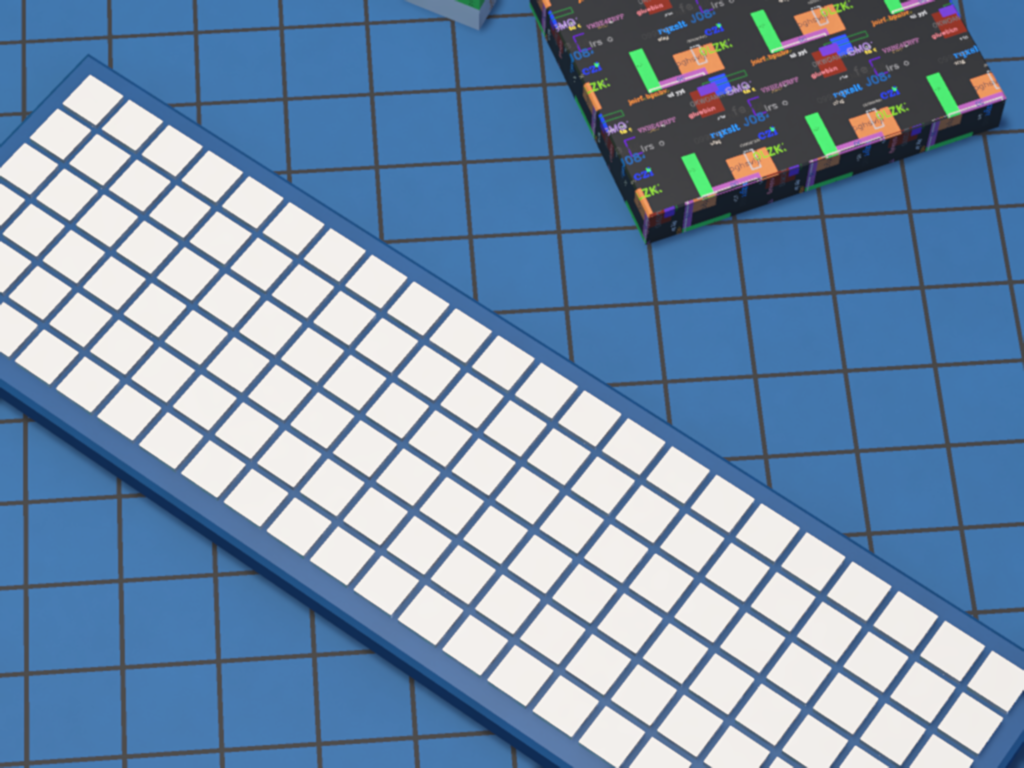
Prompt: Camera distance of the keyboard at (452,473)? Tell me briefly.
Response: In camera coordinates, the keyboard at (452,473) has a depth of 1105 millimetres.

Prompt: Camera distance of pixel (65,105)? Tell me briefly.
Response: In camera coordinates, pixel (65,105) has a depth of 1175 millimetres.

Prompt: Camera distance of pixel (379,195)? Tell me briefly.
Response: In camera coordinates, pixel (379,195) has a depth of 1178 millimetres.

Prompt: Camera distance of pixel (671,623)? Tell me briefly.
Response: In camera coordinates, pixel (671,623) has a depth of 1081 millimetres.

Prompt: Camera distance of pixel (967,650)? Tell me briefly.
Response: In camera coordinates, pixel (967,650) has a depth of 1074 millimetres.

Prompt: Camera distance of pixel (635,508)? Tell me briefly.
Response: In camera coordinates, pixel (635,508) has a depth of 1098 millimetres.

